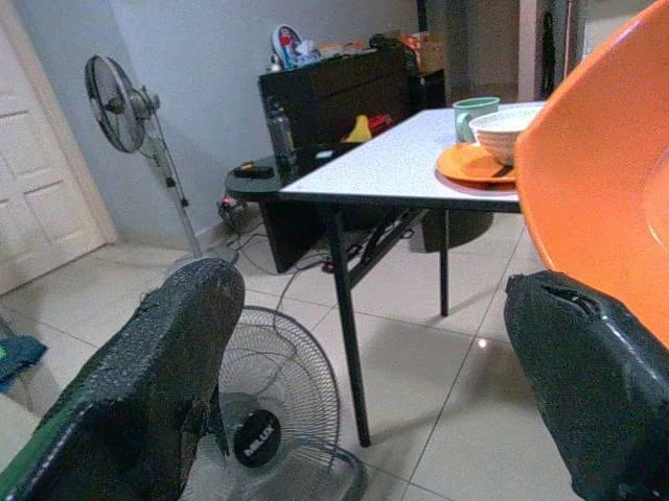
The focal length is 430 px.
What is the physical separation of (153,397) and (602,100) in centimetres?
25.7

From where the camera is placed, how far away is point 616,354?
0.07 m

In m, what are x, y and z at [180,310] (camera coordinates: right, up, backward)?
(-0.027, -0.010, -0.073)

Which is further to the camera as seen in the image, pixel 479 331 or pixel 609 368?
pixel 479 331

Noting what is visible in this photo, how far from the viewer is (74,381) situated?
0.06 m

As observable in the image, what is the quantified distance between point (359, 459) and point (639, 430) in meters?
1.01

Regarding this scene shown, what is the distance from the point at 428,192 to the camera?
24.38 inches

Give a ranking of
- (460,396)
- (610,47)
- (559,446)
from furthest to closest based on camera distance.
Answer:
(460,396) → (610,47) → (559,446)

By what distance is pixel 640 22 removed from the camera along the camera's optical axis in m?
0.21

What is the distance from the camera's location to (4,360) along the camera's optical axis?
1.12 m

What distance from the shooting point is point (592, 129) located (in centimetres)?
23.1

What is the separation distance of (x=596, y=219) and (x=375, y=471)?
890 millimetres

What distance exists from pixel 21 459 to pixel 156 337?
22 mm

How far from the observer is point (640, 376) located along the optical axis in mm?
63

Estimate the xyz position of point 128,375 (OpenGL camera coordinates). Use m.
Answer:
(-0.030, -0.017, -0.061)

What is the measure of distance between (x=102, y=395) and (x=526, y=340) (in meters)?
0.08

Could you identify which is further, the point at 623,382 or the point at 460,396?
the point at 460,396

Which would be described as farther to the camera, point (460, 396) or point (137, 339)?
point (460, 396)

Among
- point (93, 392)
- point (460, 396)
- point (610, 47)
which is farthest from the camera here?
point (460, 396)

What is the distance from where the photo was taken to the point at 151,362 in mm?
63

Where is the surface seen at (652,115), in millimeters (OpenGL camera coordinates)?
(166, 73, -225)

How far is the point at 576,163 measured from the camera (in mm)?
235

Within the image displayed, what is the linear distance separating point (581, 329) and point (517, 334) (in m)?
0.02
